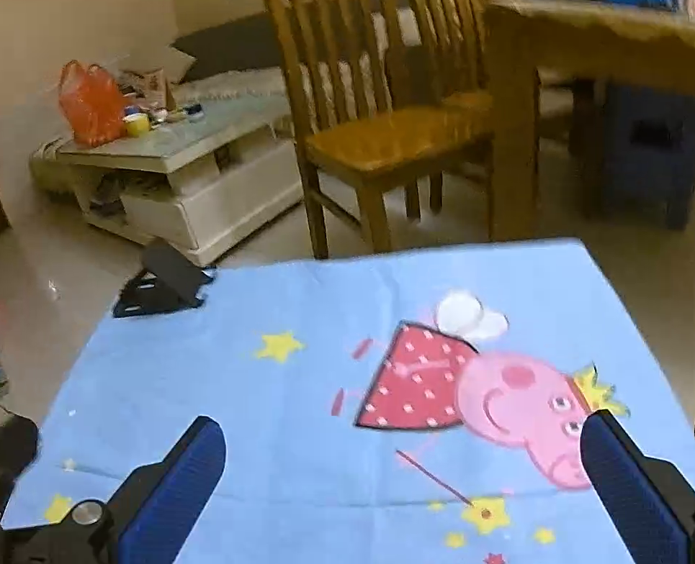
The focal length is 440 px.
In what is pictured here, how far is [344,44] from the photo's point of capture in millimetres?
1173

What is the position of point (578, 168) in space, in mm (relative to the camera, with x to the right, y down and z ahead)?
(1032, -525, 1765)

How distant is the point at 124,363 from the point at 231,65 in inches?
117.84

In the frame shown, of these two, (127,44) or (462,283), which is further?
(127,44)

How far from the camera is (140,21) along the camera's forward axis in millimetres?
2982

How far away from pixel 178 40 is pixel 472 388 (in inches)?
148.13

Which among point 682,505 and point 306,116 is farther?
point 306,116

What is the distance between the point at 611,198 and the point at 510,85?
803 millimetres

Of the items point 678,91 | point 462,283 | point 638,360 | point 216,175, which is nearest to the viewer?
point 638,360

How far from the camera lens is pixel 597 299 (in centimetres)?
41.7

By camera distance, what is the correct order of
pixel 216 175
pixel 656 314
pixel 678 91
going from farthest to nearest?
pixel 216 175, pixel 656 314, pixel 678 91

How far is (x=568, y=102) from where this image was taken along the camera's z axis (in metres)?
1.20

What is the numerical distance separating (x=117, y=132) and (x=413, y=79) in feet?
4.14

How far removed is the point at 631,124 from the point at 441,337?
128.3 cm

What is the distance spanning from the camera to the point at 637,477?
69mm

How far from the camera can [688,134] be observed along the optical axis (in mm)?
1089

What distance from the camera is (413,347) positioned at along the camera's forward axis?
40.7cm

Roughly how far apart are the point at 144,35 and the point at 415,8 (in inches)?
117.19

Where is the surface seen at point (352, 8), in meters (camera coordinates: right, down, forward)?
(-0.007, -0.813, 1.143)

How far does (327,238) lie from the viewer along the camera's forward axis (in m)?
1.53

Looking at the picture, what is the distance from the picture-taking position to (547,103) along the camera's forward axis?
1.19m

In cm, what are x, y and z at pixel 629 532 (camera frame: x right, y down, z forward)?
(5.8, 5.4, 6.8)

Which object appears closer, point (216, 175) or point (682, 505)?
point (682, 505)
